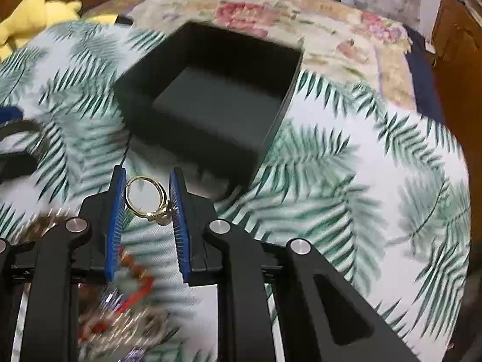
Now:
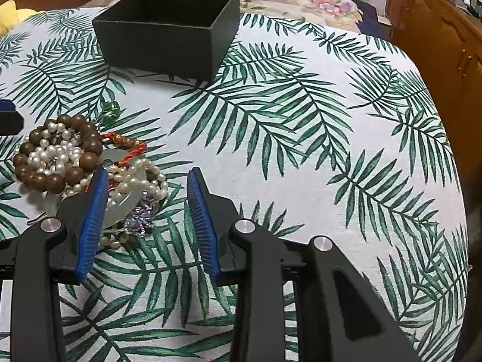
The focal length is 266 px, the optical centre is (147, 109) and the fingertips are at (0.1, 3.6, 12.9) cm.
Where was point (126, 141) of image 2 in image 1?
[135, 265]
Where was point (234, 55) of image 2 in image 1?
[280, 146]
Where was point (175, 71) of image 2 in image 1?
[207, 164]
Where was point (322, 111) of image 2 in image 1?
[358, 248]
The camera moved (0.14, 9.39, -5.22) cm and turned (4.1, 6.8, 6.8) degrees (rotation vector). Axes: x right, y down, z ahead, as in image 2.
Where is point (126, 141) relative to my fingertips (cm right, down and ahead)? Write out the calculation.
Match in image 1: (135, 265)
Lens distortion: too large to triangulate
Estimated depth ≈ 20.3 cm
Right of the camera = (x − centre x) × depth ÷ focal length = (126 − 147) × 20.3 ÷ 266 = -1.6 cm
Down from the camera = (y − centre y) × depth ÷ focal length = (141 − 109) × 20.3 ÷ 266 = 2.4 cm
From the fingertips = (right, down, depth) − fingertips = (-1.6, 2.4, 20.3) − (0.1, 3.6, 12.9) = (-1.7, -1.2, 7.4) cm
Between the fingers? no
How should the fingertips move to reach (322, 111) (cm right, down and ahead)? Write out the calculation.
Match in image 1: (358, 248)
Lens distortion: too large to triangulate
Estimated depth ≈ 19.5 cm
Right of the camera ≈ 15.3 cm
Down from the camera ≈ 0.1 cm
From the fingertips = (right, down, depth) − fingertips = (15.3, 0.1, 19.5) − (0.1, 3.6, 12.9) = (15.2, -3.5, 6.6) cm
Between the fingers? no
